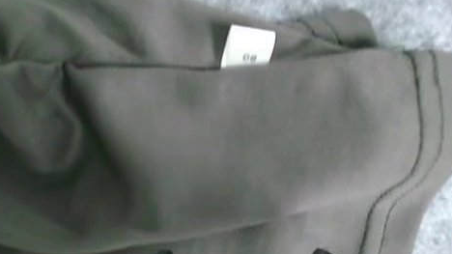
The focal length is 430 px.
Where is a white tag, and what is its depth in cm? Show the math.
Pixel: (250, 46)
Edges: (225, 45), (271, 53)
Size in pixels = √((271 − 225)² + (53 − 45)²) = 47 px
Real size ≈ 1.6 cm
Depth = focal length × real size ÷ size in pixels = 430 × 1.6 ÷ 47 = 14.6 cm
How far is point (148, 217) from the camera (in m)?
0.136
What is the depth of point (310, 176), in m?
0.145
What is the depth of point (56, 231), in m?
0.138
